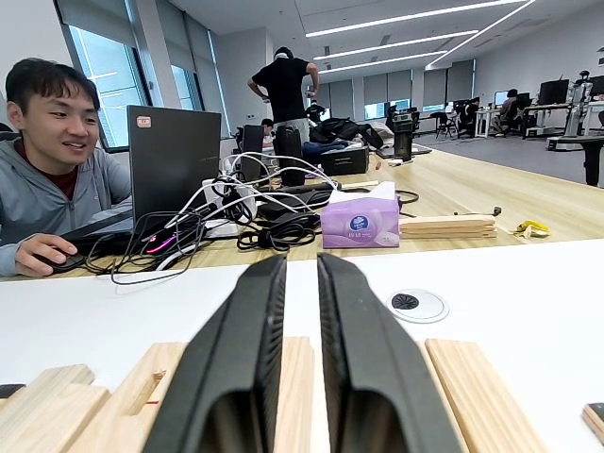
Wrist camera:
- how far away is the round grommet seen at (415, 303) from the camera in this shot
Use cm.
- About 29.3 cm from the camera.
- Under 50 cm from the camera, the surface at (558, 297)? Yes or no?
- Yes
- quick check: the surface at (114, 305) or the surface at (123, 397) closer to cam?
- It's the surface at (123, 397).
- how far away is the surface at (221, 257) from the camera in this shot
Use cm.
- That's 49.1 cm.
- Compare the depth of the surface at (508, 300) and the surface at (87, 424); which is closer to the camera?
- I'd say the surface at (87, 424).
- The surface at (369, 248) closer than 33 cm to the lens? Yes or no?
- No
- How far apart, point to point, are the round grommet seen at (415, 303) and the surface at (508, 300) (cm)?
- ~8.7 cm
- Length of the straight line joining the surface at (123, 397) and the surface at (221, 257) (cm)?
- Estimated: 30.8 cm.
